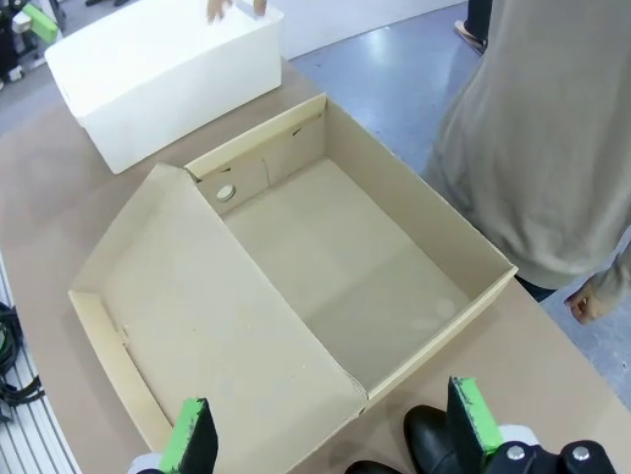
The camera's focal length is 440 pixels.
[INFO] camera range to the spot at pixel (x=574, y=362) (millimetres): 494
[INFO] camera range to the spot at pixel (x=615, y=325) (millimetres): 1420
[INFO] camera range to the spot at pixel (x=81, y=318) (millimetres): 498
